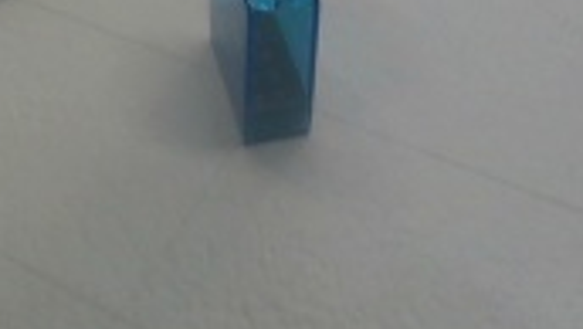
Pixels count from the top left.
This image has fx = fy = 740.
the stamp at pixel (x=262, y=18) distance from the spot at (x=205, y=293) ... 0.075 m
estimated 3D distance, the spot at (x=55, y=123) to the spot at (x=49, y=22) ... 0.049 m
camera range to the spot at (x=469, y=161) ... 0.235 m
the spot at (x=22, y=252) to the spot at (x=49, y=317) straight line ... 0.023 m
